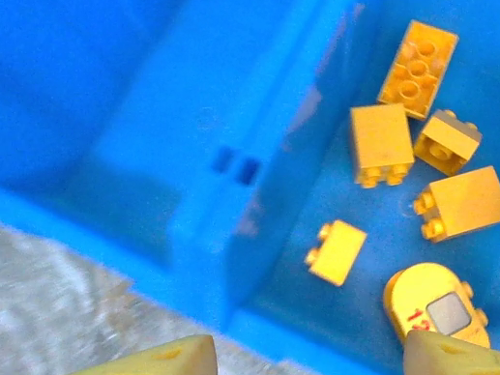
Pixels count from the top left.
After rotating the image 180 degrees, is the tiny two-stud brick located at x=336, y=252 on the right or left of the larger tilted block located at x=466, y=203? right
Which way, left or right, would the tiny two-stud brick located at x=336, y=252 travel in the picture if someone kicked it straight at the studded six-stud brick located at x=419, y=63? right
Suppose a calibration error shifted a marker from the plain-faced block located at x=382, y=143 to the larger tilted block located at x=466, y=203. In which direction is the shift, left or right? right
Plotting raw top-origin pixel (x, y) centers on a standard y-up chart, which point sits nearer the chart's bottom, the tiny two-stud brick located at x=336, y=252 or the small square brick located at x=449, y=139? the small square brick
From the camera's view, which side of the studded six-stud brick located at x=419, y=63, left or right, is farther from the gripper? right
On which side should I place a label so it sits over the small square brick located at x=449, y=139, right or left? right
